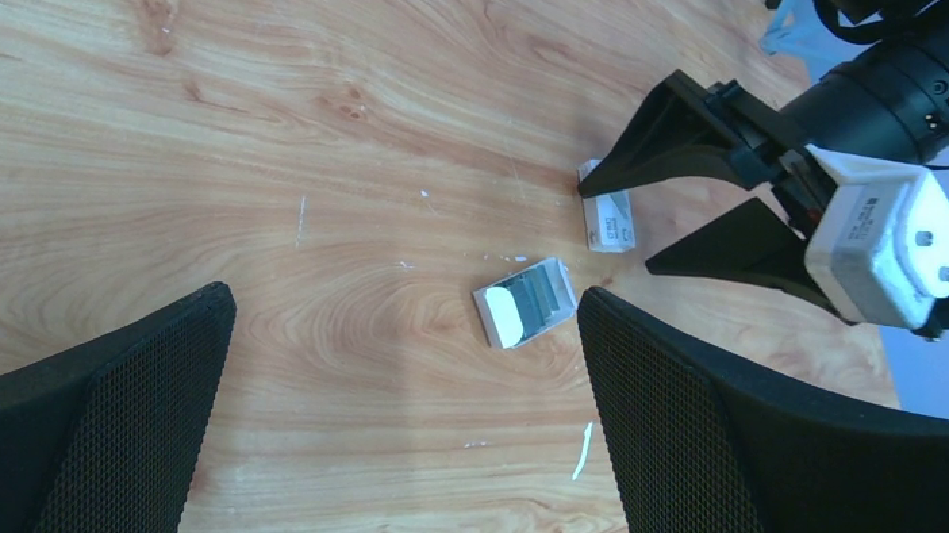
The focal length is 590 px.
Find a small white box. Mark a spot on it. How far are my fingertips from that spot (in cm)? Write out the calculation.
Where the fingertips would meet: at (403, 297), depth ≈ 14.9 cm
Small white box: at (525, 303), depth ≈ 29.2 cm
Forward = object depth − fingertip depth = 29.2 − 14.9 = 14.3 cm
Right of the fingertips ≈ 6.0 cm
Down from the fingertips ≈ 2.1 cm
Distance = √(forward² + right² + down²) = √(14.3² + 6.0² + 2.1²) = 15.6 cm
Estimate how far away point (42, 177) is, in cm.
19.0
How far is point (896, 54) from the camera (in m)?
0.262
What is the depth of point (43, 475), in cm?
7.4
